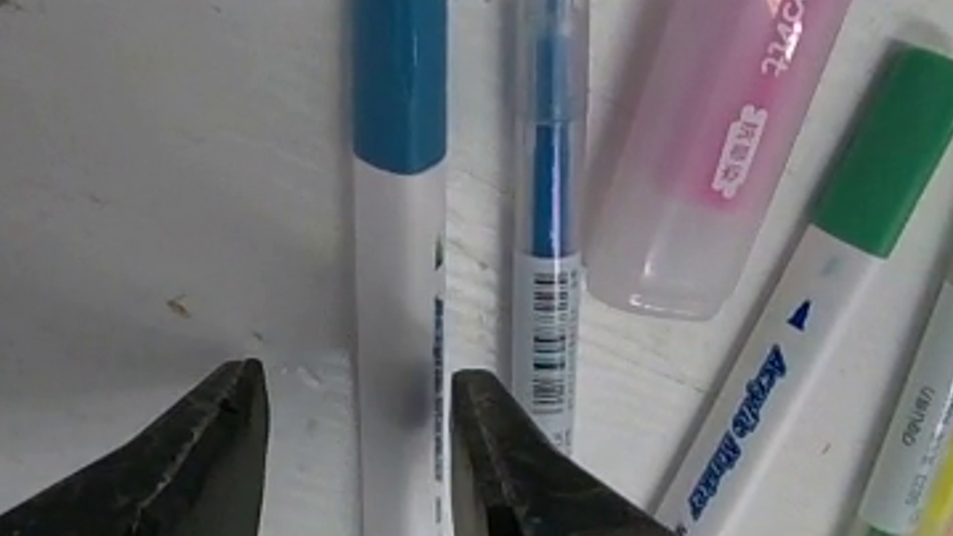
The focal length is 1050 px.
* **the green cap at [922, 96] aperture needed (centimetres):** 1.3
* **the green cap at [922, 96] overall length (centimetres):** 3.0
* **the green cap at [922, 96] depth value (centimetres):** 15.2
